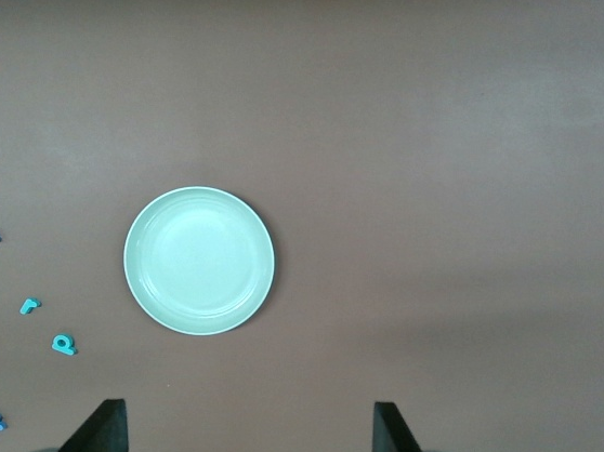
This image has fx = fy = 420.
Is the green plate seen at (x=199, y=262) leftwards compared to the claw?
Yes.
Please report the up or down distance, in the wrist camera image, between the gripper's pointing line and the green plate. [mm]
Move 8 mm up.
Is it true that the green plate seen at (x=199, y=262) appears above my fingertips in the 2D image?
Yes.
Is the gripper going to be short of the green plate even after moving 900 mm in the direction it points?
No.
